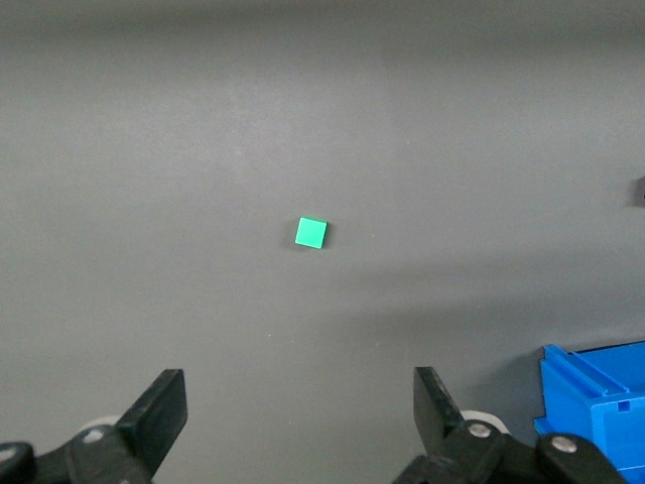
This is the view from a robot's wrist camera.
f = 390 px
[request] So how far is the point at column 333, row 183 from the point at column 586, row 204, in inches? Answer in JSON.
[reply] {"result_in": 14.1}
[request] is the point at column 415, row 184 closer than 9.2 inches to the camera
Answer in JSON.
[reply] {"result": false}
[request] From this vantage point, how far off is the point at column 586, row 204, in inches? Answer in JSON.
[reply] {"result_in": 21.5}
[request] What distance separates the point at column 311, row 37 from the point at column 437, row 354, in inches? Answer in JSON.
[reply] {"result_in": 18.9}
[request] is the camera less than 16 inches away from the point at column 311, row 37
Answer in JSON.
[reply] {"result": false}
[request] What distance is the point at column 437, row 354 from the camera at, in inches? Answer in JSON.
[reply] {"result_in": 22.8}
